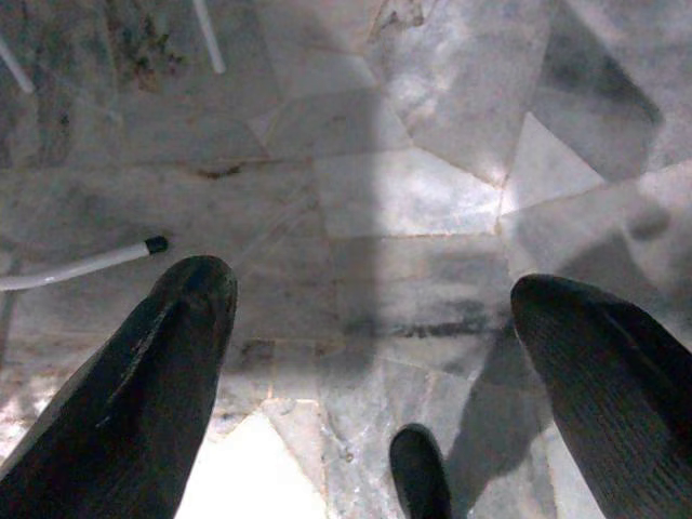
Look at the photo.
Query: Need depth of the spot at pixel (497, 196) from the camera. [centimeters]
Result: Its depth is about 68.9 centimetres.
Query: Quick check: how far is the spot at pixel (114, 220) from the spot at pixel (208, 41)? [centimeters]
Result: It comes to 35.9 centimetres.
Query: How far is the spot at pixel (241, 462) from me, looking through this camera? [centimeters]
Result: 63.2 centimetres or so.
Query: From the camera's point of view, is the spot at pixel (108, 264) more than 40 centimetres away? Answer yes or no.
Result: yes
Query: Judging by depth only, is the spot at pixel (122, 349) nearer to the viewer than the spot at pixel (114, 220)? Answer yes or no.
Result: yes
